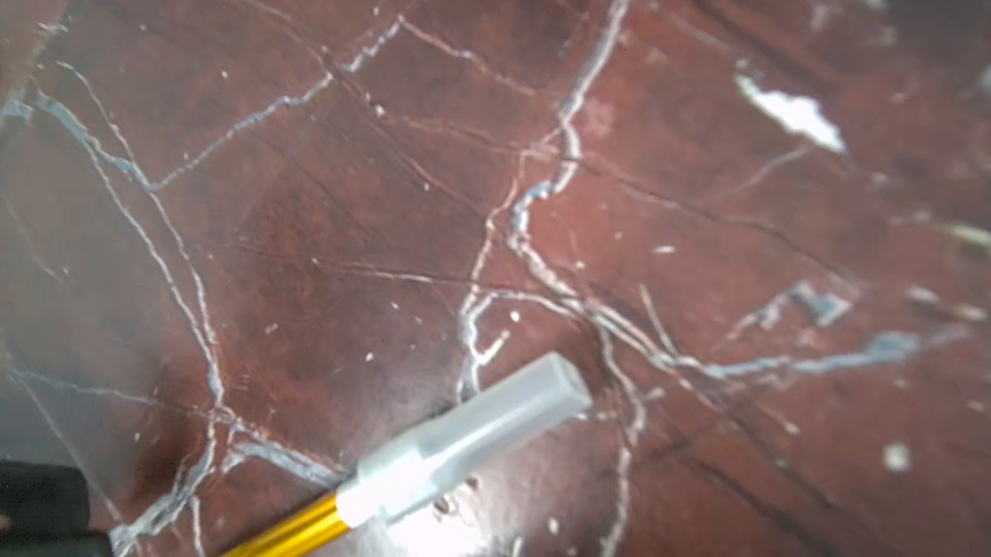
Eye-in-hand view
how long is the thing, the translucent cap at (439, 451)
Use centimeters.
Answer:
5.0 centimetres
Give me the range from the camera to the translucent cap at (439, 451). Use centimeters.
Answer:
9.3 centimetres
